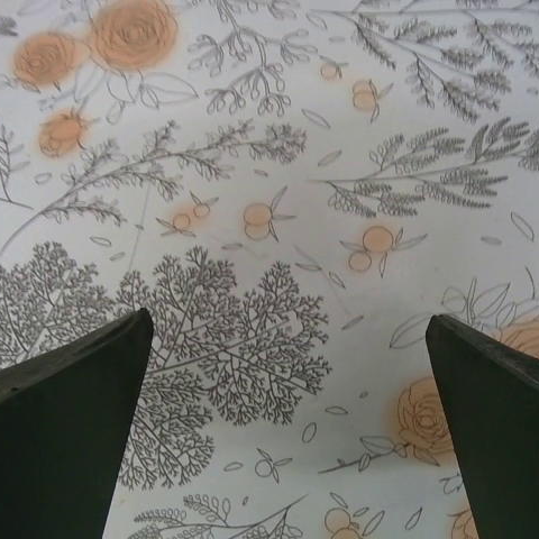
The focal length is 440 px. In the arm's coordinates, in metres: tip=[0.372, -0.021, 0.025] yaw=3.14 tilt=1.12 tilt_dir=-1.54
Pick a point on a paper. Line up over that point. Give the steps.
Paper: pixel (299, 179)
Where the gripper would land: (291, 329)
Offset right in the picture ≈ 0.004 m
Offset up in the picture ≈ 0.060 m
Picture right, in the arm's axes = (cos(yaw), sin(yaw)) = (cos(3.14), sin(3.14)) = (-1.000, 0.002)
Picture up, in the arm's axes = (-sin(yaw), cos(yaw)) = (-0.002, -1.000)
Move = offset right × picture right + offset up × picture up = 0.004 × (-1.000, 0.002) + 0.060 × (-0.002, -1.000) = (-0.004, -0.060) m
New position = tip + move = (0.372, -0.021) + (-0.004, -0.060) = (0.368, -0.081) m
Distance to move = √((-0.004)² + (-0.060)²) = 0.060 m
Already lined up (within 0.02 m)? 0.060 ≥ 0.02, so no
